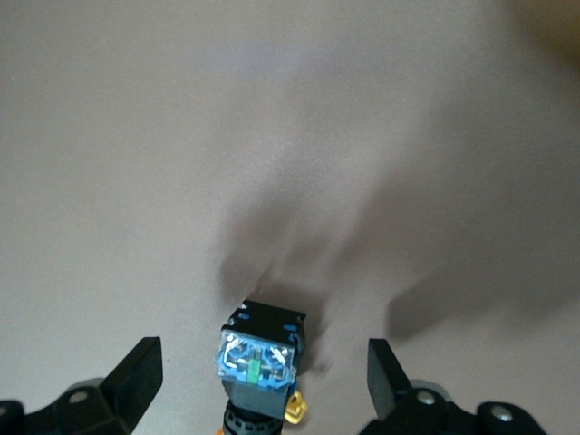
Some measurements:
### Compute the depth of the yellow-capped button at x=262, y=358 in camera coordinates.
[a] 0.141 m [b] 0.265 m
a

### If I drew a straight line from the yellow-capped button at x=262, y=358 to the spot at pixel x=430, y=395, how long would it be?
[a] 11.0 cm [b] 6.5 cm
b

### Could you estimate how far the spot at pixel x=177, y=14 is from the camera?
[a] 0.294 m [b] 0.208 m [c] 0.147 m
c

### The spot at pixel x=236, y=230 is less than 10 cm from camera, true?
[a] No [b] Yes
a

